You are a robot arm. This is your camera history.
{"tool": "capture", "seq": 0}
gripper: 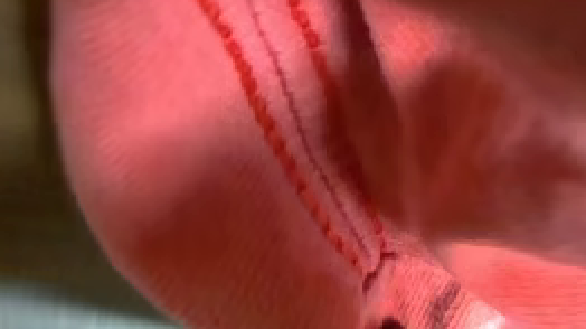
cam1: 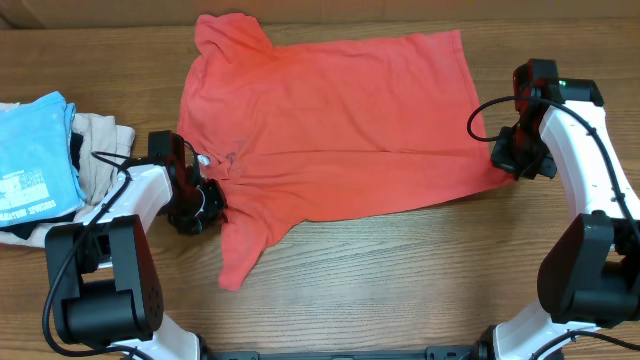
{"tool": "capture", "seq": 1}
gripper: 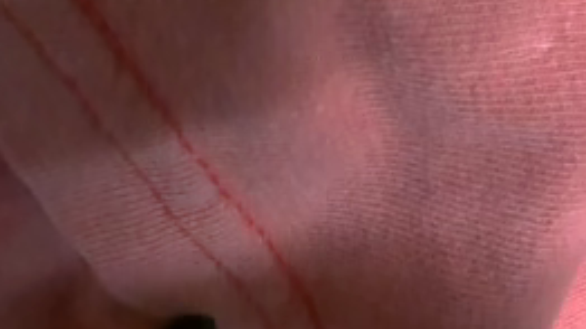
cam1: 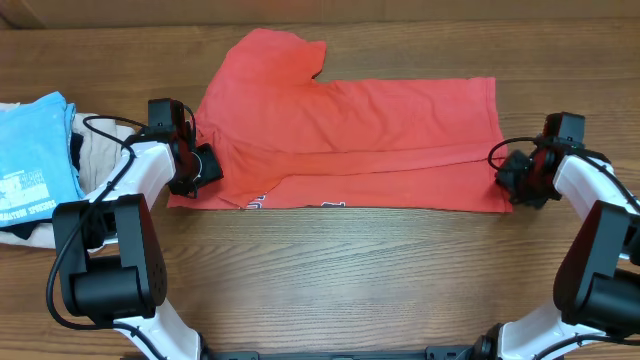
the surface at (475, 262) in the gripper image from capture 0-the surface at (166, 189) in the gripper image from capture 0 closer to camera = surface at (166, 189) in the gripper image from capture 0
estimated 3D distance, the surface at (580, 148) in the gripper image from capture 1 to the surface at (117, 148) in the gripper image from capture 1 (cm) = 5.6
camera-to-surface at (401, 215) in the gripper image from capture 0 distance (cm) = 9.6
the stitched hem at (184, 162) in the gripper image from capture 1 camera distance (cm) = 8.7
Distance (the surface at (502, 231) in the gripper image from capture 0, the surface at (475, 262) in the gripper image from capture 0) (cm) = 0.6
